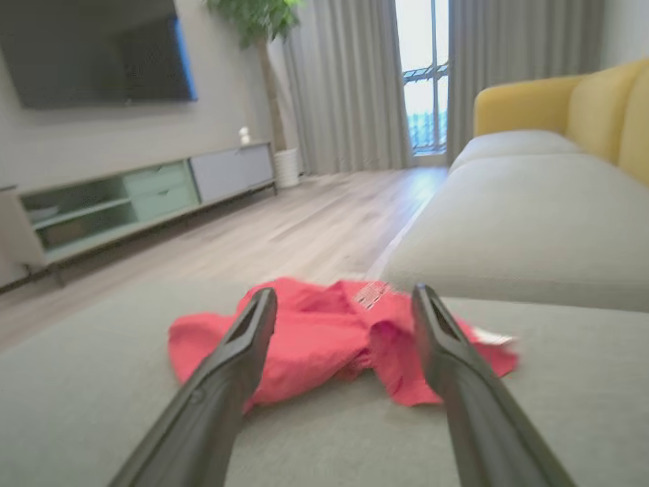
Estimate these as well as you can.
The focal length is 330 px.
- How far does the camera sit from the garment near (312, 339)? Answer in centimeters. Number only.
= 26.2
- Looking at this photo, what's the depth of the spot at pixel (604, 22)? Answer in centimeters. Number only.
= 257.2
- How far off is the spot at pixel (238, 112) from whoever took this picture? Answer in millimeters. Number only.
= 3253
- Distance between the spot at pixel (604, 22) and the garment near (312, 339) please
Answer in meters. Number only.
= 3.707
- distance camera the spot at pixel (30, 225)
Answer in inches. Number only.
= 62.5
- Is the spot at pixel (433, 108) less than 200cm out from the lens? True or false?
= false
